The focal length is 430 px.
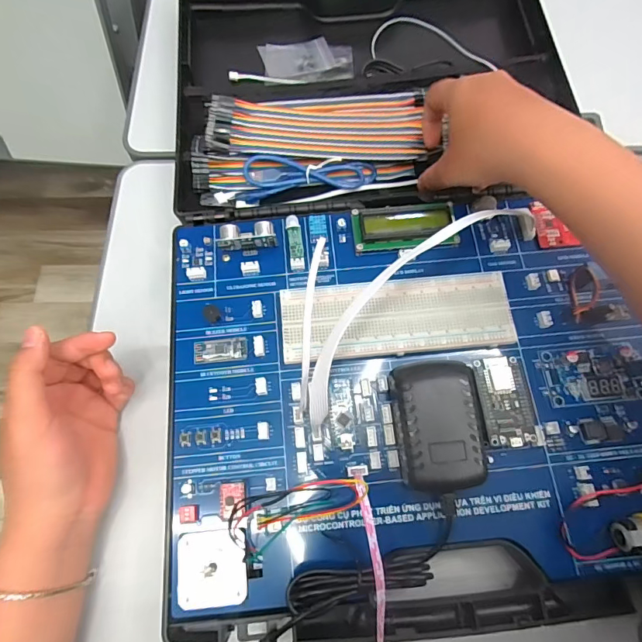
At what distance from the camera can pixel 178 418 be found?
29.8 centimetres

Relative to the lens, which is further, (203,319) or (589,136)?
(203,319)

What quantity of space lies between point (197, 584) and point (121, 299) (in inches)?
8.97

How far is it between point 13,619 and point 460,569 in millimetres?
275

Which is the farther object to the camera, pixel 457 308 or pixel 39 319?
pixel 39 319

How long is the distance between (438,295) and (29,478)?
283 millimetres

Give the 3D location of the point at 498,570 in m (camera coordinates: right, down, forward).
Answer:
(0.122, 0.171, 0.297)

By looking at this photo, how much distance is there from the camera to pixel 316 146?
0.39 metres

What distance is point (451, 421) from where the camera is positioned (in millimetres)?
261

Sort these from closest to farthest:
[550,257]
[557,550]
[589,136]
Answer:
1. [589,136]
2. [557,550]
3. [550,257]

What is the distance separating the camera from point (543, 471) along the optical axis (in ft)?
0.93

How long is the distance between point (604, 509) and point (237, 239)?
0.30 m

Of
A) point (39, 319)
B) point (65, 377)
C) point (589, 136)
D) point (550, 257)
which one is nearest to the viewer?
point (589, 136)

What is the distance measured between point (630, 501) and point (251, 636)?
250mm

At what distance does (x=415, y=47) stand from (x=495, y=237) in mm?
224

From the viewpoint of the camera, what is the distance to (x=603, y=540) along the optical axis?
26.6cm

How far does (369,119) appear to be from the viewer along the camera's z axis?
1.299 ft

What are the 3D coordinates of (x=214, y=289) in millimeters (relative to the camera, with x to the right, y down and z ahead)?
(-81, -24, 329)

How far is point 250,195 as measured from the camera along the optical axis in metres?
0.38

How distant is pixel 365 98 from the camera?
40.7cm

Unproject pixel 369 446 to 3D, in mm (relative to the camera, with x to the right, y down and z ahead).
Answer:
(32, 84, 288)

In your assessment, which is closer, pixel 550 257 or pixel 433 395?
pixel 433 395

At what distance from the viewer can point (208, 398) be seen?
30.5cm
